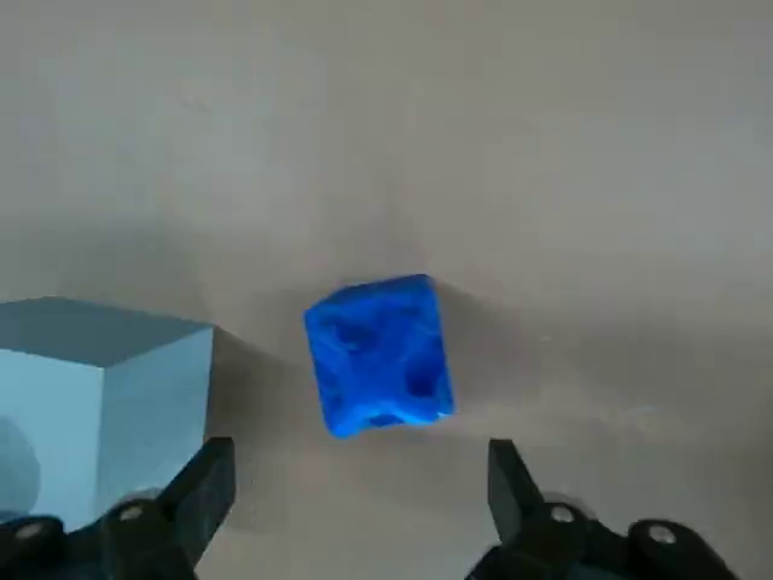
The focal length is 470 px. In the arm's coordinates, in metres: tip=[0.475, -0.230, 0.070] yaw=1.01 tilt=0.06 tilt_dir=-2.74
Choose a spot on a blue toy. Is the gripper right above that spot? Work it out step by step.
Blue toy: at (375, 332)
Where the gripper would land: (381, 386)
Gap right in the picture: about 0.005 m
Gap up in the picture: about 0.040 m
Picture right, in the arm's axes = (cos(yaw), sin(yaw)) = (cos(1.01), sin(1.01)) = (0.532, 0.847)
Picture up, in the arm's axes = (-sin(yaw), cos(yaw)) = (-0.847, 0.532)
Move = gap right * picture right + gap up * picture up = 0.005 * (0.532, 0.847) + 0.040 * (-0.847, 0.532) = (-0.031, 0.026) m
Goal = tip + move = (0.475, -0.230) + (-0.031, 0.026) = (0.444, -0.204) m
Distance to move = sqrt((-0.031)^2 + 0.026^2) = 0.040 m
Lined up (within 0.02 m)? 0.040 >= 0.02, so no
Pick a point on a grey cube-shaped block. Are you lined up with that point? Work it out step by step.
Grey cube-shaped block: at (105, 386)
Where the gripper would land: (381, 386)
Gap right in the picture: about -0.086 m
Gap up in the picture: about 0.022 m
Picture right, in the arm's axes = (cos(yaw), sin(yaw)) = (cos(1.01), sin(1.01)) = (0.532, 0.847)
Picture up, in the arm's axes = (-sin(yaw), cos(yaw)) = (-0.847, 0.532)
Move = gap right * picture right + gap up * picture up = -0.086 * (0.532, 0.847) + 0.022 * (-0.847, 0.532) = (-0.064, -0.061) m
Goal = tip + move = (0.475, -0.230) + (-0.064, -0.061) = (0.411, -0.291) m
Distance to move = sqrt((-0.064)^2 + (-0.061)^2) = 0.088 m
Lined up (within 0.02 m)? 0.088 >= 0.02, so no
